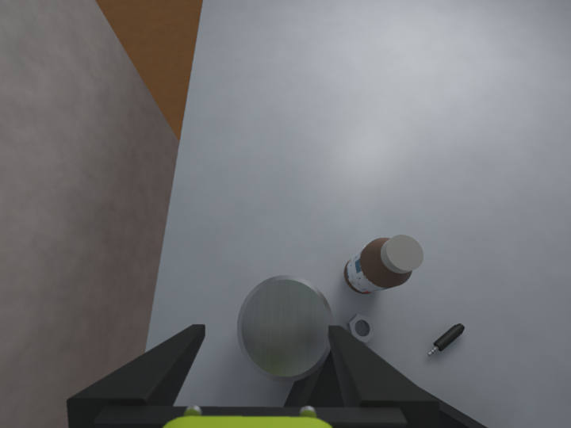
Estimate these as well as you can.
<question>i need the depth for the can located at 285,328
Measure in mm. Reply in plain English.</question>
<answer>The camera sees the can located at 285,328 at a depth of 182 mm.</answer>
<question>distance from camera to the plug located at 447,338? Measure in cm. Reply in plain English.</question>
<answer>The plug located at 447,338 appears at a camera distance of 27.1 cm.</answer>
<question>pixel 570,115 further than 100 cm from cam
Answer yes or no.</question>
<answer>no</answer>
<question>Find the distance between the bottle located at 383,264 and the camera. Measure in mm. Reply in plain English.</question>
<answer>Relative to the camera, the bottle located at 383,264 sits at a depth of 212 mm.</answer>
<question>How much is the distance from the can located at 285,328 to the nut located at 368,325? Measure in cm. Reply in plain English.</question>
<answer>Measured in 3D, the distance from the can located at 285,328 to the nut located at 368,325 is 13.7 cm.</answer>
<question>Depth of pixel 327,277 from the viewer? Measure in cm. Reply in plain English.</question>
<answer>The camera is separated from pixel 327,277 by 30.5 cm.</answer>
